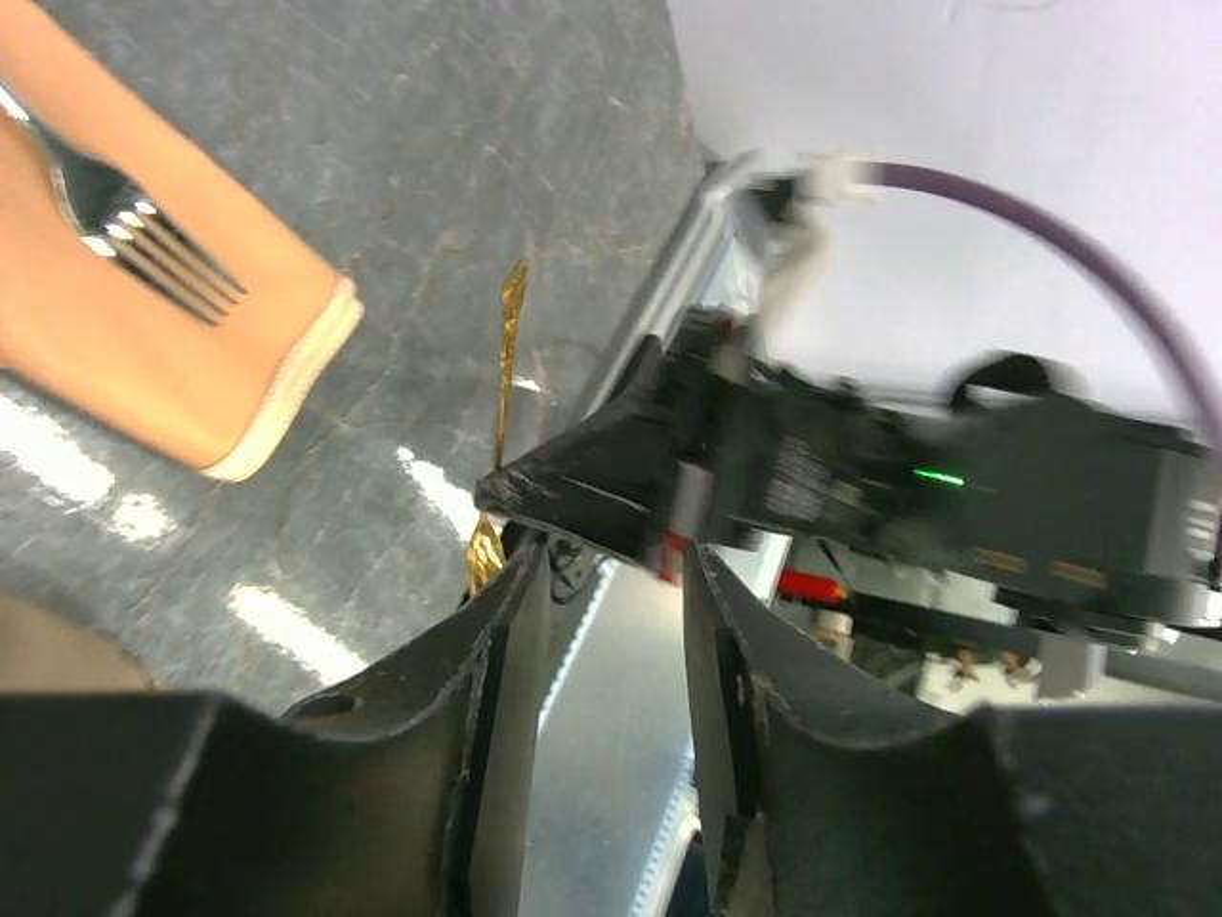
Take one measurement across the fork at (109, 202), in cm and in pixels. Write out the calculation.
Actual span ≈ 2.3 cm
Edge pixels: (78, 235), (132, 180)
Span in the image = √((132 − 78)² + (235 − 180)²) = 77 px
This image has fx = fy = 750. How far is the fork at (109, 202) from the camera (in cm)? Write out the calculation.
Distance = focal length × actual span / span in the image = 750 × 2.3 / 77 = 22.4 cm
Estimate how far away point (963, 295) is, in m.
0.70
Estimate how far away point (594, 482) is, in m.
0.29
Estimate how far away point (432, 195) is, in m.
0.36
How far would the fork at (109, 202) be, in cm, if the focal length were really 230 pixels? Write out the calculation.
Distance = focal length × actual span / span in the image = 230 × 2.3 / 77 = 6.9 cm
